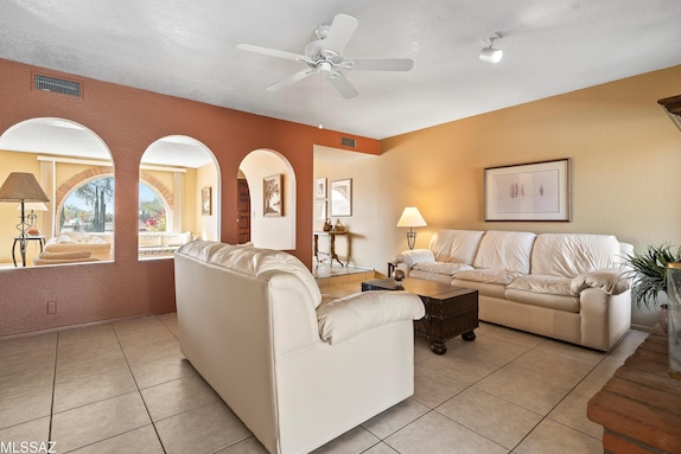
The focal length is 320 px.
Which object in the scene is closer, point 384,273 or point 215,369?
point 215,369

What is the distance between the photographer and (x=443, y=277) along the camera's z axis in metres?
3.99

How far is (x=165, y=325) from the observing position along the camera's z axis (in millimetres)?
3476

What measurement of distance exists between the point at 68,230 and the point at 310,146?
6522 mm

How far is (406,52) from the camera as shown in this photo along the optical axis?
291 centimetres

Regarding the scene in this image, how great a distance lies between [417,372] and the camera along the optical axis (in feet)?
8.14

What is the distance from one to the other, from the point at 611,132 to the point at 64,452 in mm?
5251

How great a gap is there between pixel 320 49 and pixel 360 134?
3.63 metres

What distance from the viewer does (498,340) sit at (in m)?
3.17

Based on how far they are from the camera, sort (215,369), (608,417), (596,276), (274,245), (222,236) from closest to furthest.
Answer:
1. (608,417)
2. (215,369)
3. (596,276)
4. (222,236)
5. (274,245)

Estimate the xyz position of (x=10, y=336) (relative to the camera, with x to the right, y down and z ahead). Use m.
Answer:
(-3.15, 1.03, 3.02)

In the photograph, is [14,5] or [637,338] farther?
[637,338]

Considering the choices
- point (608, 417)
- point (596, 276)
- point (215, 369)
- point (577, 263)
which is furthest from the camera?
point (577, 263)

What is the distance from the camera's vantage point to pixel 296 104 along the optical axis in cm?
422

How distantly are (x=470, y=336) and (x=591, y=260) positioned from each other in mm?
1580

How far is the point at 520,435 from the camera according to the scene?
1.78m

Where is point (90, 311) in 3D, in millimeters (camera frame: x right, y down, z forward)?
(-2687, 899, 3425)

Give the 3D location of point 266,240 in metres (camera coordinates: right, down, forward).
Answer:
(-1.49, 0.25, 6.41)

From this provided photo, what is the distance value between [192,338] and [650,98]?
4.84 m

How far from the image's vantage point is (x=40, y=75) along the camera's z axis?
10.1 ft

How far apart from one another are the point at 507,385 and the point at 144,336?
3195 mm

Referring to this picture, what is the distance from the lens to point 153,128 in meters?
3.77

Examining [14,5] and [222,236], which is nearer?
[14,5]
